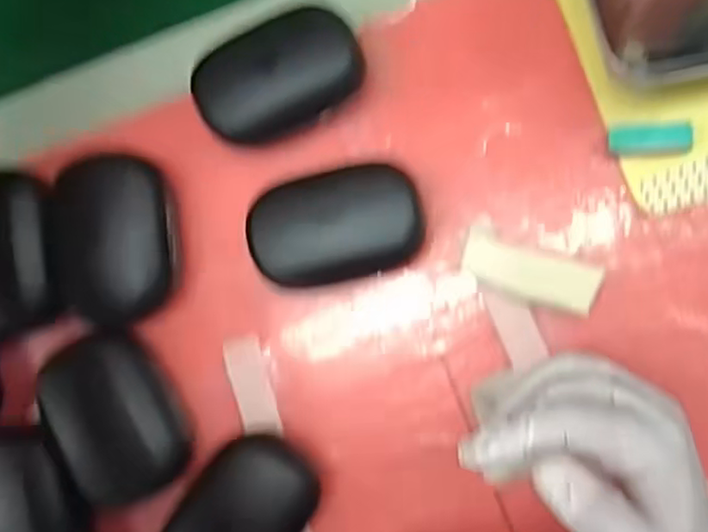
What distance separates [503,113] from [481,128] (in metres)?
0.01

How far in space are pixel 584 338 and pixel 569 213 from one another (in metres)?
0.06

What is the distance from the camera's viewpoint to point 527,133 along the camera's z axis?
12.66 inches

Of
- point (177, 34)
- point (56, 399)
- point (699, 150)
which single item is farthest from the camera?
point (177, 34)

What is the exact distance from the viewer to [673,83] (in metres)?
0.29

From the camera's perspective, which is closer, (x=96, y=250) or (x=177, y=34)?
(x=96, y=250)

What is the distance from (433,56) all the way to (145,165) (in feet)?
0.52

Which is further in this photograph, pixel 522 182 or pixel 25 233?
pixel 25 233

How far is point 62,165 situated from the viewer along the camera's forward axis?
0.36 metres

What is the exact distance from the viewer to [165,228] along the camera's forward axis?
34.3 centimetres

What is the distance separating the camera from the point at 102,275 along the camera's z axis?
1.144 feet

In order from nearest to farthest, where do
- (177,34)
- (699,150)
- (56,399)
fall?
(699,150)
(56,399)
(177,34)

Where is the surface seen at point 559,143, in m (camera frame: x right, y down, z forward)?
(0.107, -0.063, 0.317)

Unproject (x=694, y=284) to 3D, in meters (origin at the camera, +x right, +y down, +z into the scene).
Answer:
(0.170, 0.009, 0.297)

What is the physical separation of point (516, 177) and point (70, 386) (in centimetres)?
24.4

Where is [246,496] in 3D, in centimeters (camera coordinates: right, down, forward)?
(-4.8, 10.9, 32.5)

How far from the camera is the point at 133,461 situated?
0.34 metres

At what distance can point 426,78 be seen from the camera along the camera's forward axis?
337mm

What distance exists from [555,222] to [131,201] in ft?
0.70

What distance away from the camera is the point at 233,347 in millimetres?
353

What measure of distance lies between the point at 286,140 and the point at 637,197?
0.603 feet

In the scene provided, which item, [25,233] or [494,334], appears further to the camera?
[25,233]

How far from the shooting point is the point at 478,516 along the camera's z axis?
1.068 feet
